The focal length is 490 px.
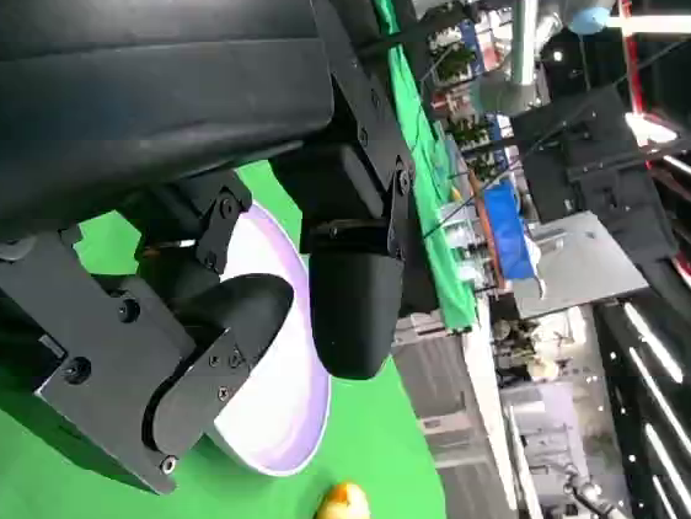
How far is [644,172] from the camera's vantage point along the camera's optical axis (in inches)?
88.56

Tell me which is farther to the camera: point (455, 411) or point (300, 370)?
point (455, 411)

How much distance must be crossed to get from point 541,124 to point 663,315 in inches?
126.06

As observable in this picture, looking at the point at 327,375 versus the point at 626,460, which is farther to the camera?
the point at 626,460

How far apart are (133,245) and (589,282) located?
1.476 meters

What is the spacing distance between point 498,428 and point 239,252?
5.026 ft

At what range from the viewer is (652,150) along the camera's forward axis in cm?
224.8

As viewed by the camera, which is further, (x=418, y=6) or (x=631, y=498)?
(x=631, y=498)

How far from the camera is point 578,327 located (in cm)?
506.4

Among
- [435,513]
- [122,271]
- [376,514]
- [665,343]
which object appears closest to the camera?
[122,271]

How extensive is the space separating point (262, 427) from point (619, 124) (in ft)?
8.351

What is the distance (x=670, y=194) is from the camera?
534.9 cm

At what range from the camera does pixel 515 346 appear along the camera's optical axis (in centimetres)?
512.9

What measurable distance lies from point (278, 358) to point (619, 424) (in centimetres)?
571.5

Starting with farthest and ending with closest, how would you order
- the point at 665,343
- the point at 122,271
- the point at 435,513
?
the point at 665,343 → the point at 435,513 → the point at 122,271

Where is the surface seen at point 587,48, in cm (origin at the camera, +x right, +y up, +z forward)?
(283.3, 248.7, 564.4)

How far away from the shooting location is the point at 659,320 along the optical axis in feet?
15.315

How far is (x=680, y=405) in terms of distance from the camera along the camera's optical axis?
4.567 metres

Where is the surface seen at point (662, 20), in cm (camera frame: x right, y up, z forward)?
(316.4, 240.4, 480.1)

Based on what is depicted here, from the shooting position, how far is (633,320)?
16.180 ft

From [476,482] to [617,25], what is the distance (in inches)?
222.80

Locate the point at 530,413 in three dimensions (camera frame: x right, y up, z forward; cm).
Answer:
(195.5, -164.0, 510.7)

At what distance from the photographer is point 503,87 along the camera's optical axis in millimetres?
1646
